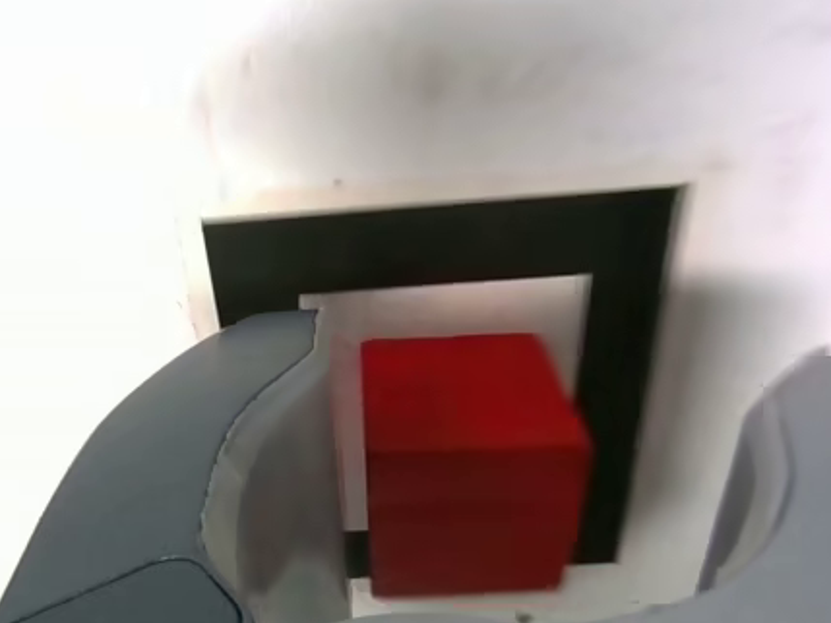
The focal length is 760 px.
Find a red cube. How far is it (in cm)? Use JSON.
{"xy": [477, 449], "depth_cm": 13.6}
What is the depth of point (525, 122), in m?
0.14
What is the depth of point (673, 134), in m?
0.14
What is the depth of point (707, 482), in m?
0.19
